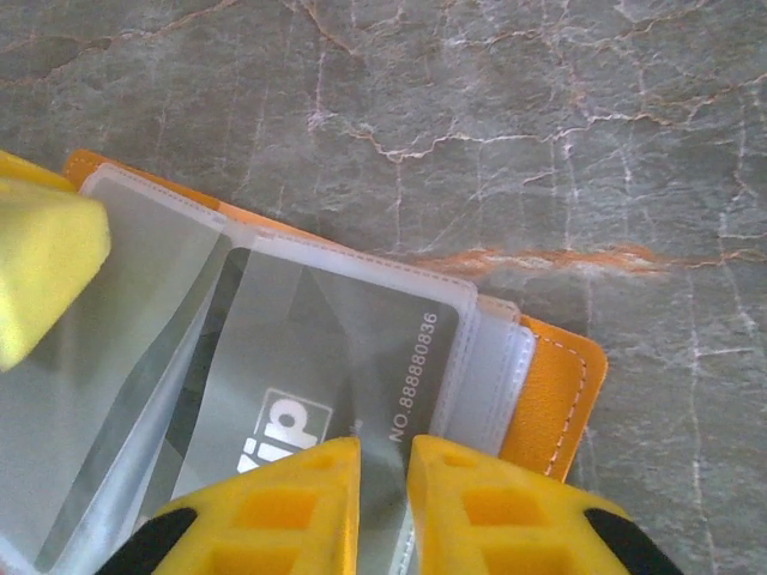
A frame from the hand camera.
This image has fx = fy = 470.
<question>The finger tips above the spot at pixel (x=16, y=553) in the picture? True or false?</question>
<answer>true</answer>
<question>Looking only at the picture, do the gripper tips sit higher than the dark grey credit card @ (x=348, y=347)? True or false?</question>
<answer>false</answer>
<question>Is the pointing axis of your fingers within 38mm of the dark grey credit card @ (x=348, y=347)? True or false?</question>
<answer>true</answer>
